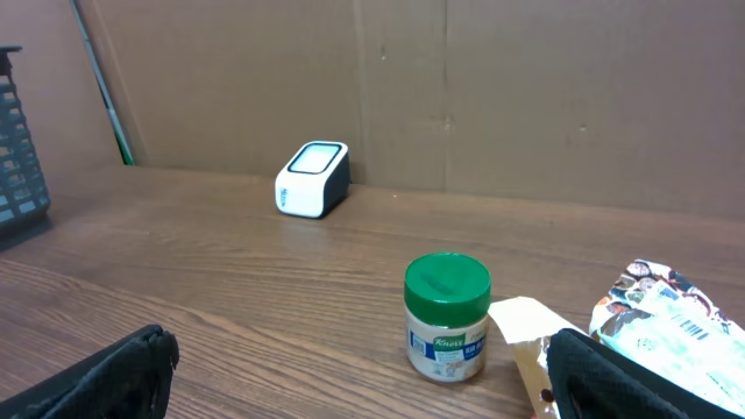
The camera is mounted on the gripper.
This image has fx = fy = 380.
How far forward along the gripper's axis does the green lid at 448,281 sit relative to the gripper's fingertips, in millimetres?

The green lid at 448,281 is 164 mm ahead.

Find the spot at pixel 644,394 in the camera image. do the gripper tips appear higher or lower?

The gripper tips are higher in the camera image.

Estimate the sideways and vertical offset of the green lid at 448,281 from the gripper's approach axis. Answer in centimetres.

Move the gripper 5.9 cm right and 9.7 cm down.

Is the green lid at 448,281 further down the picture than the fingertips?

No.

